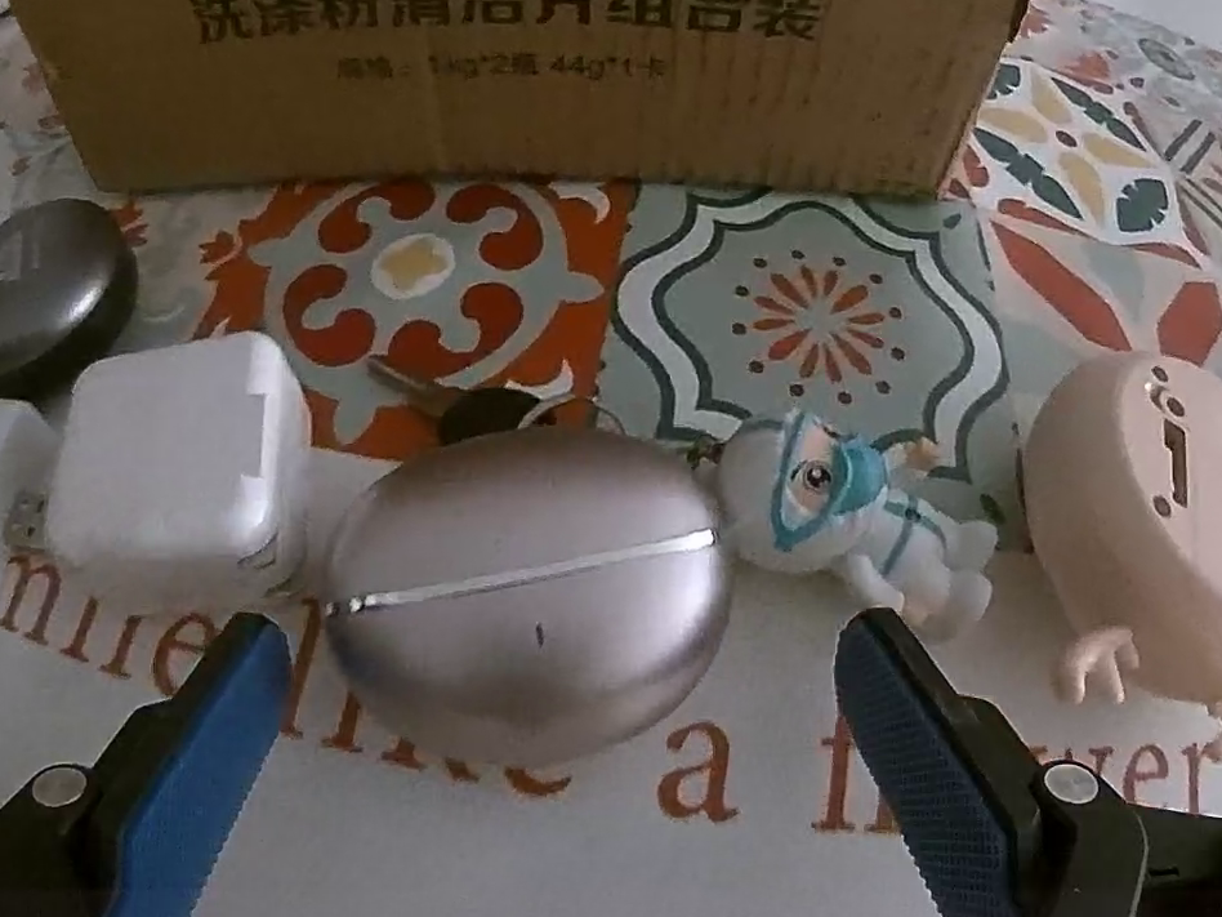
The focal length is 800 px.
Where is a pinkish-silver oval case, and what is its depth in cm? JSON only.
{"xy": [529, 609], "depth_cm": 10.5}
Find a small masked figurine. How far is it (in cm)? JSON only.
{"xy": [857, 532], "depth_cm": 11.8}
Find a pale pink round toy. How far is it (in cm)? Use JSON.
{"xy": [1173, 519], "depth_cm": 9.8}
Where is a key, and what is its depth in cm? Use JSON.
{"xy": [477, 403], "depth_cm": 15.2}
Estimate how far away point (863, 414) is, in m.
0.154
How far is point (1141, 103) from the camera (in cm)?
22.9
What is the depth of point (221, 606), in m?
0.125
